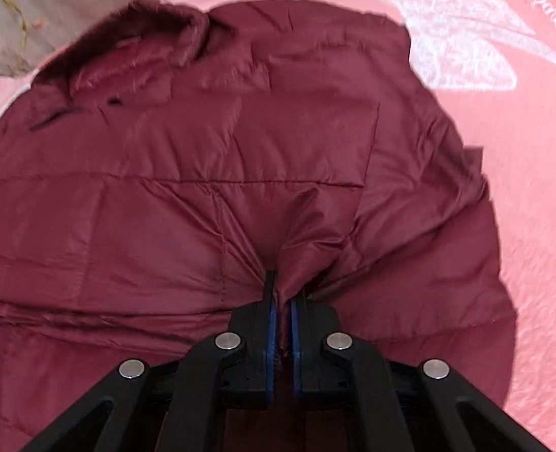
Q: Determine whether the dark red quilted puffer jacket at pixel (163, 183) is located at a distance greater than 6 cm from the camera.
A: yes
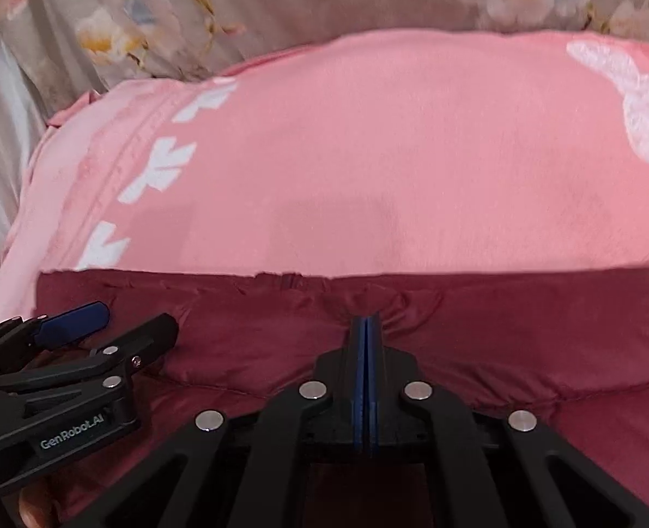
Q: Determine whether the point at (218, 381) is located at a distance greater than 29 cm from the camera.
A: no
